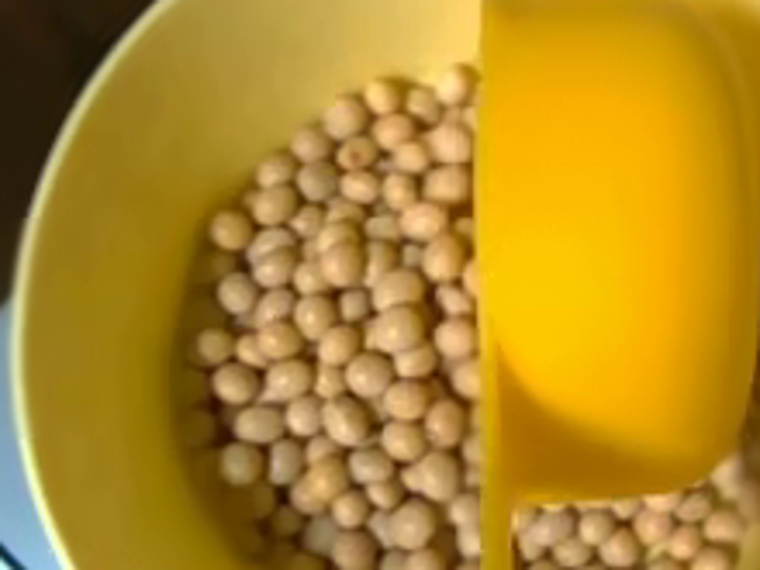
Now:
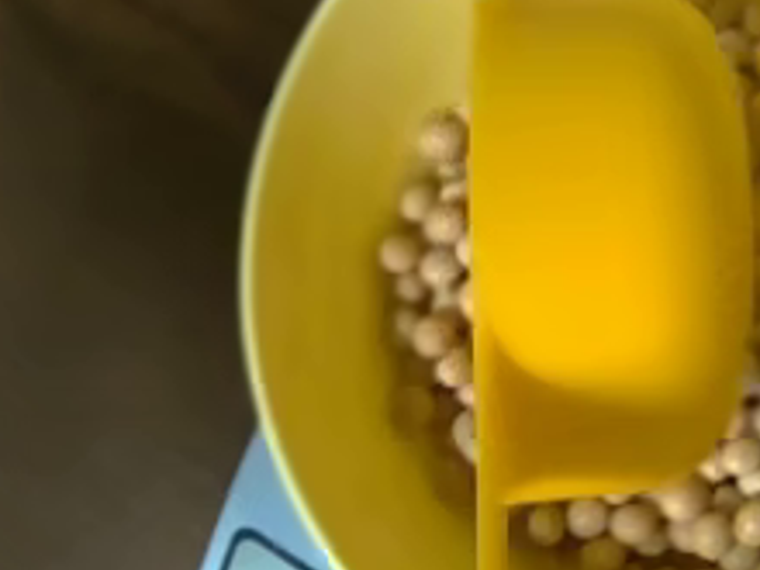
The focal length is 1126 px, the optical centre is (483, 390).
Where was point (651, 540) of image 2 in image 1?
out of view
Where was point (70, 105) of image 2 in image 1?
out of view
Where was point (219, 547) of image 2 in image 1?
out of view
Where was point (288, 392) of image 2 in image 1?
[42, 336]
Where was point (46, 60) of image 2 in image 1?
out of view
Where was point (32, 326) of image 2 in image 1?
out of view
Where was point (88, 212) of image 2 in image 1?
out of view
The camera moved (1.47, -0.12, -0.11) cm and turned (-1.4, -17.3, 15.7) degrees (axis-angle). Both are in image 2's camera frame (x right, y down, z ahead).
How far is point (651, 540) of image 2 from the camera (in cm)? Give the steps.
Match in image 1: out of view, so can't triangulate
Estimated depth: about 16.5 cm
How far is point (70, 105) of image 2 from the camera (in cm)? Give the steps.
Match in image 1: out of view, so can't triangulate
Estimated depth: about 27.1 cm
